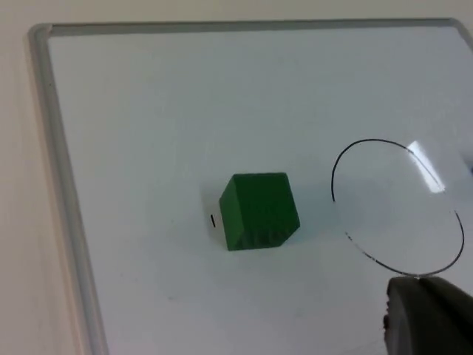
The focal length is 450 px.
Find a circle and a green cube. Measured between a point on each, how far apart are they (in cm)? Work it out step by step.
Circle: at (395, 208), depth ≈ 46.7 cm
Green cube: at (258, 211), depth ≈ 35.8 cm
Gap in the image plane ≈ 14.5 cm
Depth gap = 46.7 − 35.8 = 10.9 cm
Straight-line distance = √(gap in the image plane² + depth gap²) = √(14.5² + 10.9²) = 18.1 cm
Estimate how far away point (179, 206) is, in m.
0.40
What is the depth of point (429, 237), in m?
0.46
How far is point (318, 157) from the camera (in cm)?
47.1
